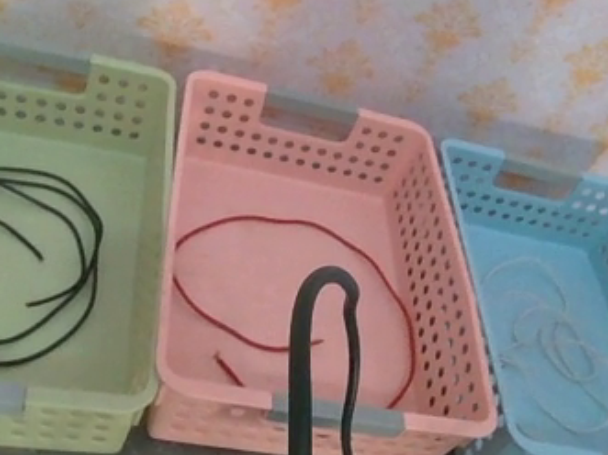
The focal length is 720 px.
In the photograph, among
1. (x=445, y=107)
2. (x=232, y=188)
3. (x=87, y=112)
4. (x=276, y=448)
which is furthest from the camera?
(x=445, y=107)

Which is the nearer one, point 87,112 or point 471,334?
point 471,334

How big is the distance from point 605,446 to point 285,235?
300 mm

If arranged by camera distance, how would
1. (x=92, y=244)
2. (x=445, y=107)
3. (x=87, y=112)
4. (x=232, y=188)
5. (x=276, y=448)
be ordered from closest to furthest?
(x=276, y=448)
(x=92, y=244)
(x=87, y=112)
(x=232, y=188)
(x=445, y=107)

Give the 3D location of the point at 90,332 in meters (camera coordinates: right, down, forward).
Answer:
(-0.141, 0.070, 0.477)

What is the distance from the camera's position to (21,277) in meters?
0.490

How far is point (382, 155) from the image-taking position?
63.5cm

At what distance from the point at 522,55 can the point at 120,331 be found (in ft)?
1.334

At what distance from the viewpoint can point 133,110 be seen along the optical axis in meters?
0.574

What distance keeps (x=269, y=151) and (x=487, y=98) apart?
205mm

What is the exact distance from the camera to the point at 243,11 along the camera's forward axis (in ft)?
1.892

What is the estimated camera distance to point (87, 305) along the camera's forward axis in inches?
19.28

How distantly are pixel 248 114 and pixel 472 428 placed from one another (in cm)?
31.1

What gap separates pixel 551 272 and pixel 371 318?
21.3 centimetres

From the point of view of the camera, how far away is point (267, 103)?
0.595 meters

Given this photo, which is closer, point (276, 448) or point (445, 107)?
point (276, 448)

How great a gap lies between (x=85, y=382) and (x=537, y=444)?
0.920ft

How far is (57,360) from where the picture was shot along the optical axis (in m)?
0.457

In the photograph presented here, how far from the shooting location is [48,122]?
22.61 inches

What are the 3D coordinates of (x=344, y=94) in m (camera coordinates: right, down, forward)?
(0.036, -0.117, 0.643)

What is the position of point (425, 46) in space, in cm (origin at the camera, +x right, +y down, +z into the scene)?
(10.2, -15.2, 61.3)

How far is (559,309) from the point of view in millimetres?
642
